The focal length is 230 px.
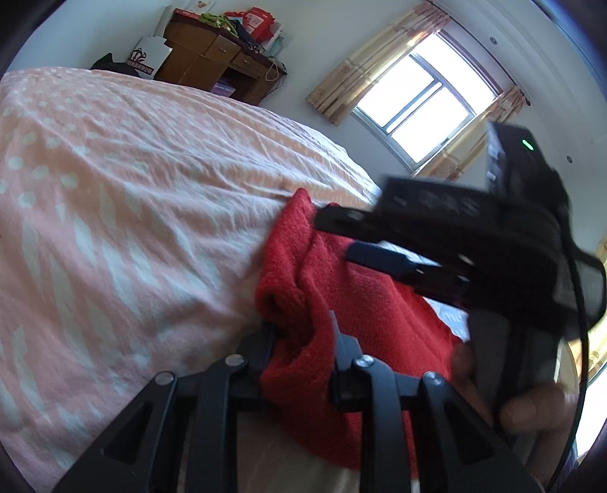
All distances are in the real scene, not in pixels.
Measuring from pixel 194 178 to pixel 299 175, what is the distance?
0.160 m

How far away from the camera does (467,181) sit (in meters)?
1.691

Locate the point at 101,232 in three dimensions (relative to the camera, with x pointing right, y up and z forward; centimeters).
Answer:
(-7.8, 1.1, 6.9)

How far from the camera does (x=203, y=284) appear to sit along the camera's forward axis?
10.2 centimetres

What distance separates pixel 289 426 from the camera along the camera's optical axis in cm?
8.2

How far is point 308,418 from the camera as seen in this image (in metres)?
0.079

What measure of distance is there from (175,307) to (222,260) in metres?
0.042

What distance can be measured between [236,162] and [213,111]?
0.316 feet

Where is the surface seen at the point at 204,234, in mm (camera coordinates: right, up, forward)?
(-50, 14, 119)

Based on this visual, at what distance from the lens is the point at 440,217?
7.4cm

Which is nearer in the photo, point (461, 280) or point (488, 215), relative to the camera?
point (488, 215)

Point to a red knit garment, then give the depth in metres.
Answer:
(364, 303), 0.155 metres

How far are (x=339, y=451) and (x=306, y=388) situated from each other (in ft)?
0.154

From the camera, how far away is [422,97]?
158.3cm

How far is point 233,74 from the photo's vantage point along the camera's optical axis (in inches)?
56.18

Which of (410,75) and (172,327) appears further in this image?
(410,75)

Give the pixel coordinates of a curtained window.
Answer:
[417, 110]

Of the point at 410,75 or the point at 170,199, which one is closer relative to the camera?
the point at 170,199

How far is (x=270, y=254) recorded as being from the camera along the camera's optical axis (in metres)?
0.133
